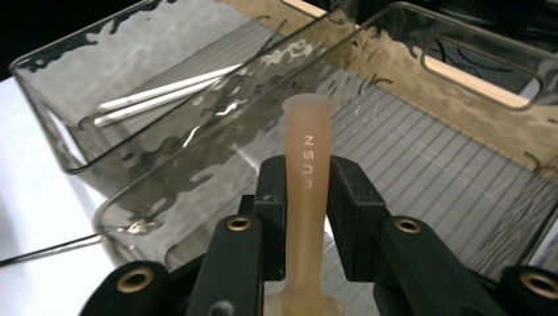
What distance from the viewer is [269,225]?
71 millimetres

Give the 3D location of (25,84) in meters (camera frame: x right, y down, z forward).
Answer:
(-0.193, -0.057, 0.217)

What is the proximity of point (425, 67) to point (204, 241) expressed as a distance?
22.7 centimetres

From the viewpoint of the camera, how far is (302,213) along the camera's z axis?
0.270ft

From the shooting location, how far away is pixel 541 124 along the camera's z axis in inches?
7.83

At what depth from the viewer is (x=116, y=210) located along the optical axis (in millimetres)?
150

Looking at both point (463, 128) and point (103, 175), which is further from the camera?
point (463, 128)

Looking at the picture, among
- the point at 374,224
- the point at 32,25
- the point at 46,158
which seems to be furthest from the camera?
the point at 32,25

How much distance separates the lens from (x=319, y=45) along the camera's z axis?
0.242 metres

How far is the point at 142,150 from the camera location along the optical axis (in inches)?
7.10

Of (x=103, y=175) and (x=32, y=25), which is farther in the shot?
(x=32, y=25)

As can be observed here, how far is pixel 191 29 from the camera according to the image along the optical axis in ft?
1.043

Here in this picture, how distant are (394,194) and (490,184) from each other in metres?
0.069

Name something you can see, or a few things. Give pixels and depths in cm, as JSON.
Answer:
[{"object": "tan plastic utensil", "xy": [307, 165], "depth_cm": 8.5}]

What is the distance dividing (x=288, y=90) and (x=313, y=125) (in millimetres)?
112

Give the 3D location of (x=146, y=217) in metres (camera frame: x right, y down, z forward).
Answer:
(-0.078, 0.035, 0.169)

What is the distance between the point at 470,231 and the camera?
0.190 m

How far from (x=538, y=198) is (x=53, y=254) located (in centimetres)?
35.6
